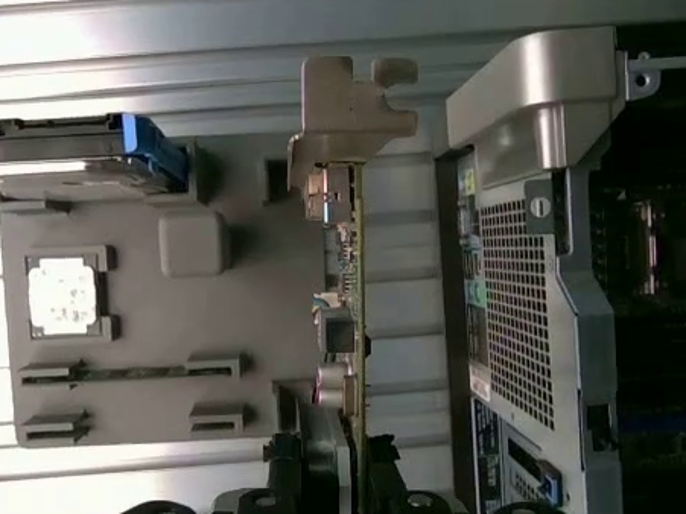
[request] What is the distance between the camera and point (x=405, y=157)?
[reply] 42.0 cm
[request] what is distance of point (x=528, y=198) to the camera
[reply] 27.3 cm
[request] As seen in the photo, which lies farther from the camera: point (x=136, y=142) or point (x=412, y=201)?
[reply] point (x=412, y=201)
